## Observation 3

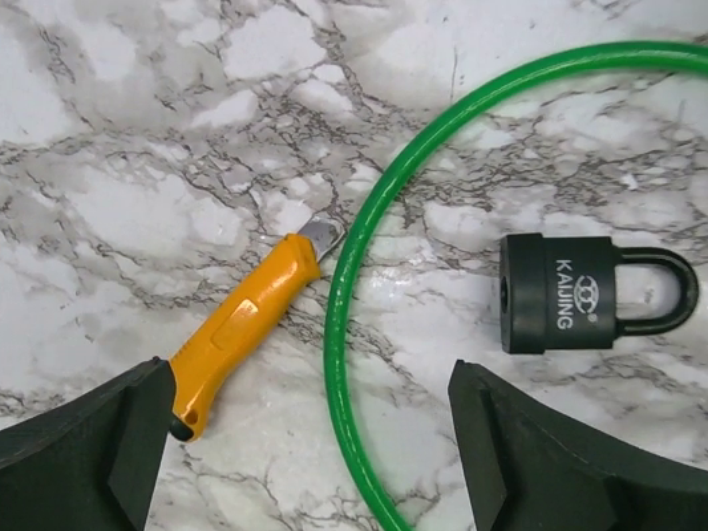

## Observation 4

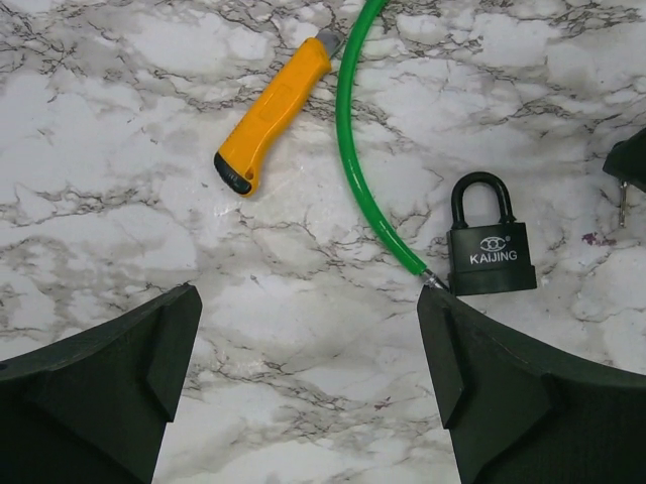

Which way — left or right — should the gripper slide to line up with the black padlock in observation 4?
Right
